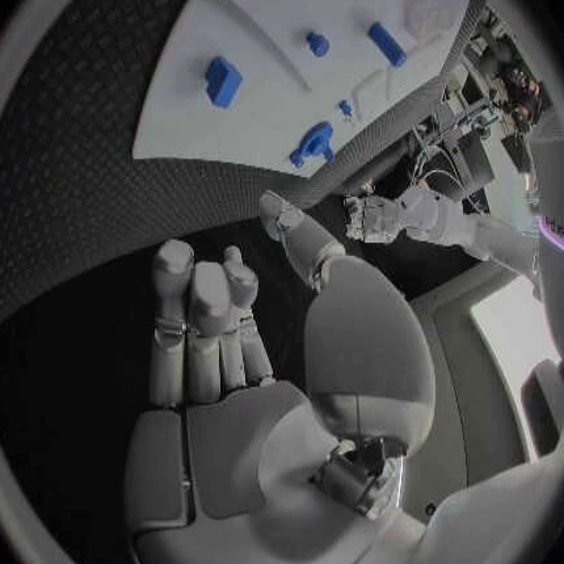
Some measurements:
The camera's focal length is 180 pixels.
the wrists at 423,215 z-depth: 32.2 centimeters
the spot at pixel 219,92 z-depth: 8.1 centimeters
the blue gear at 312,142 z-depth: 23.9 centimeters
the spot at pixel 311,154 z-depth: 25.9 centimeters
